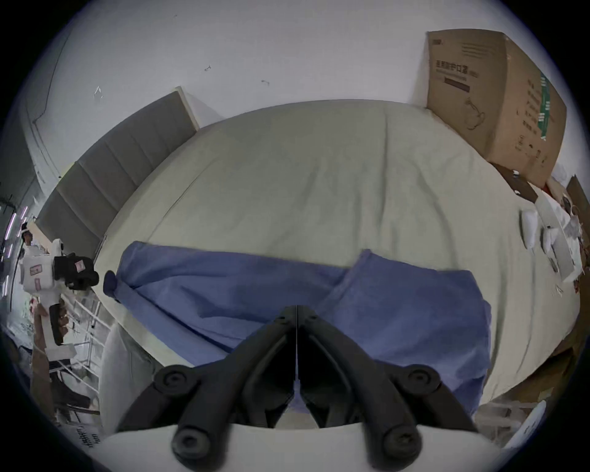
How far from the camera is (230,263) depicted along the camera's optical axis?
242 mm

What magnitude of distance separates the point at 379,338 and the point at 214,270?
0.766 feet

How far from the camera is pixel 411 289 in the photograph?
0.171 metres

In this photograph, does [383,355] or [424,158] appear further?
[424,158]

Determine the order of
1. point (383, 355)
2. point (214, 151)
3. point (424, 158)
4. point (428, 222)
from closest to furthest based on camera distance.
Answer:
point (383, 355) → point (428, 222) → point (424, 158) → point (214, 151)

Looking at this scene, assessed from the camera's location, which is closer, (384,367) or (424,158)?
(384,367)

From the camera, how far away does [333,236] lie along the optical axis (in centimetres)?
23.6

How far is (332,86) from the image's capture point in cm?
70.2

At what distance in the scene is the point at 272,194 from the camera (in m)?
0.316

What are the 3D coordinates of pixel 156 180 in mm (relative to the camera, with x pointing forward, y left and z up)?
(553, 573, 230)

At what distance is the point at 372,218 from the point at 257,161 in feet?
1.031

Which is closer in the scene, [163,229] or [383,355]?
[383,355]

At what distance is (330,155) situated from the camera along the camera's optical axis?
366 millimetres

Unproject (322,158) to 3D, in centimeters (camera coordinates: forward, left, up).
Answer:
(36.0, -6.2, 17.2)

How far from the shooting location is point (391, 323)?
0.507ft

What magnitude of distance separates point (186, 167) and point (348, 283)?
2.096 feet

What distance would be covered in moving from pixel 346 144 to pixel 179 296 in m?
0.472

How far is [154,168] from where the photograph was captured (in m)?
0.705

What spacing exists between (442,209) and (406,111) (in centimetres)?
65.9

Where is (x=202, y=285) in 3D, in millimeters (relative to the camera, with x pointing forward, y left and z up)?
(224, 133, -70)

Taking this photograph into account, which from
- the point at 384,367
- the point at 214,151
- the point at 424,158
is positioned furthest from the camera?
the point at 214,151

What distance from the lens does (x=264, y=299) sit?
7.85 inches

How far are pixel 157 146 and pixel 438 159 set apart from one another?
1237 millimetres
